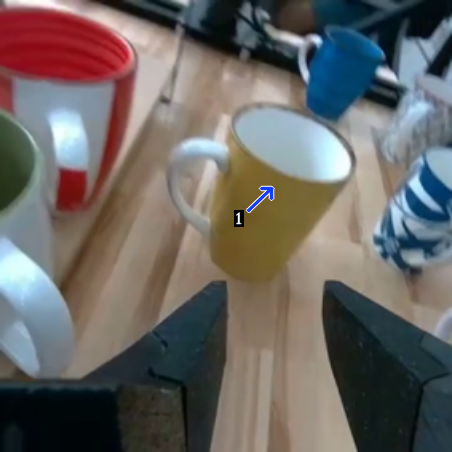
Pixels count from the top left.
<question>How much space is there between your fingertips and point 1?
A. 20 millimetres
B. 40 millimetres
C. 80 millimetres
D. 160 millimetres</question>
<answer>D. 160 millimetres</answer>
